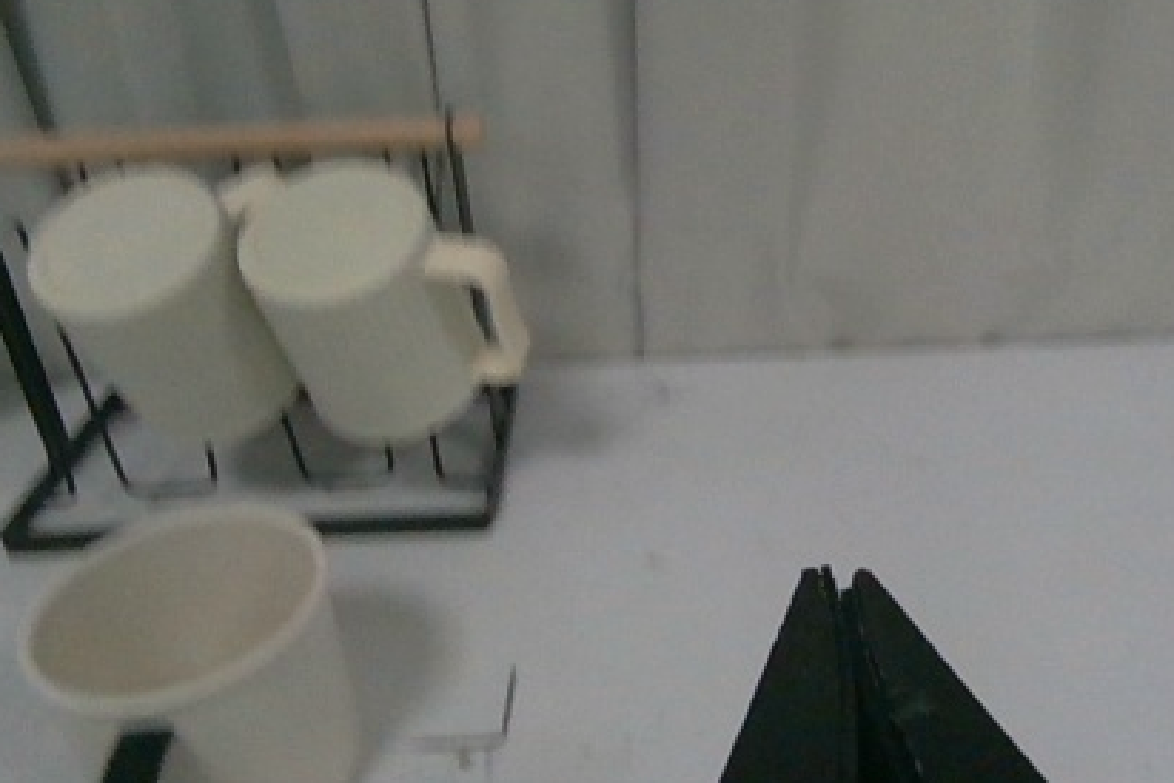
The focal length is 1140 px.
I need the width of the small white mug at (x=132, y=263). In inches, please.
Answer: 2.7 inches
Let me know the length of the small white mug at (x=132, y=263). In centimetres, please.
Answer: 11.8 centimetres
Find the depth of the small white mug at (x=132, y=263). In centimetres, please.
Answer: 43.0 centimetres
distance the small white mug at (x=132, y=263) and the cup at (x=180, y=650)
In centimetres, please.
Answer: 14.6 centimetres
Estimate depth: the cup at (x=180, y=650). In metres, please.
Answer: 0.412 metres
